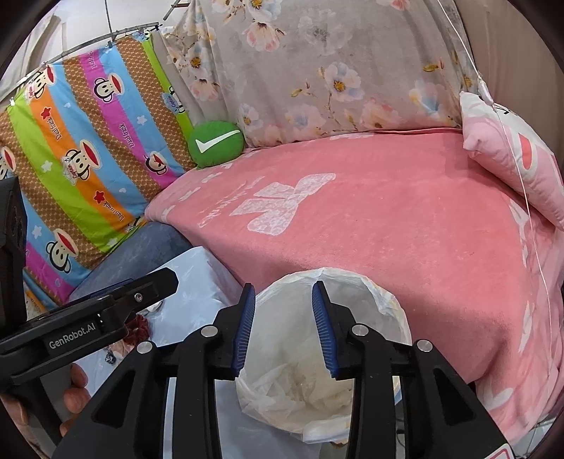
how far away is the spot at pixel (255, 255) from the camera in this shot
The spot at pixel (255, 255) sits about 45.6 centimeters away.
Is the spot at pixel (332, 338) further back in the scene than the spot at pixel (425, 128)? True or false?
false
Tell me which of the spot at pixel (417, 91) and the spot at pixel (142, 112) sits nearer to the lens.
That's the spot at pixel (417, 91).
